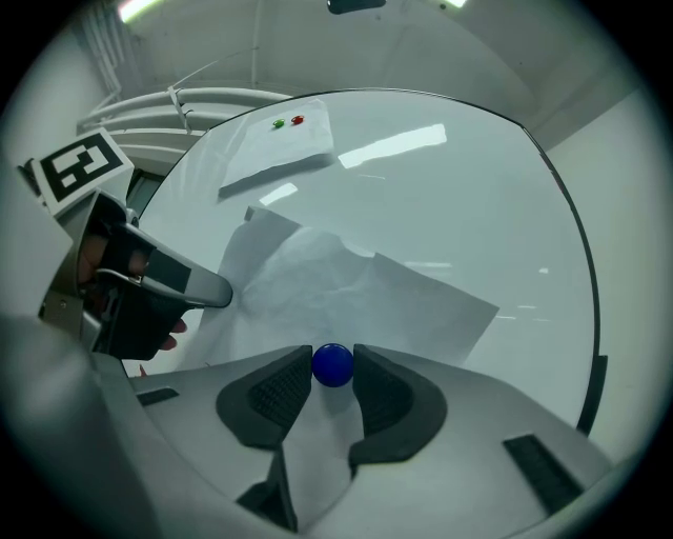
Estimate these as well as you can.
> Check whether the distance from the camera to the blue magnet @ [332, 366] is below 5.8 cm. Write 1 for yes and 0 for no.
0
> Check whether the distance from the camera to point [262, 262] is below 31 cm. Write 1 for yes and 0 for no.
1
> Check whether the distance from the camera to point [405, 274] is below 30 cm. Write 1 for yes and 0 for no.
1
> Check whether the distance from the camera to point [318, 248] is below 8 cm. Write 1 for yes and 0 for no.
0
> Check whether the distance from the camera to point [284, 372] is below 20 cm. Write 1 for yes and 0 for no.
1
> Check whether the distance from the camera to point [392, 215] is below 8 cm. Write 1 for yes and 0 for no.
0
